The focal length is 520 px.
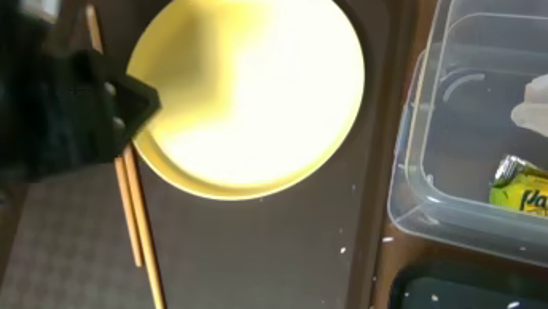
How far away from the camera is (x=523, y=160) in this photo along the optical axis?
346 mm

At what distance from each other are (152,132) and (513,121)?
25.9cm

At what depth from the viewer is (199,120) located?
0.410 meters

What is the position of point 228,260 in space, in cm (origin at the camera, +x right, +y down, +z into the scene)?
(-3.4, 7.7, 37.7)

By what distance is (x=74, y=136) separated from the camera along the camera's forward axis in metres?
0.263

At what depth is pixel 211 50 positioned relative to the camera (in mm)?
425

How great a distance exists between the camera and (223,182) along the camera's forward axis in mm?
394

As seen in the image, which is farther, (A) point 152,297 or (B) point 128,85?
(A) point 152,297

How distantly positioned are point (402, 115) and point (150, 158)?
0.188 metres

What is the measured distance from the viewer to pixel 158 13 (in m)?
0.443

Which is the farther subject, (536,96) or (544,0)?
(536,96)

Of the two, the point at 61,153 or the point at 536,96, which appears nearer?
the point at 61,153

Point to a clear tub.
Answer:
(432, 85)

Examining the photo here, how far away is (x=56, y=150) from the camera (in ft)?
0.863

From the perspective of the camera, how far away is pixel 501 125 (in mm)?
372

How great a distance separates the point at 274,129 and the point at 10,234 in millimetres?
238

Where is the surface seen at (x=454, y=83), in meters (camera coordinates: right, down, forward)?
(0.122, -0.049, 0.383)

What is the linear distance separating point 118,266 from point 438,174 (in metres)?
0.241
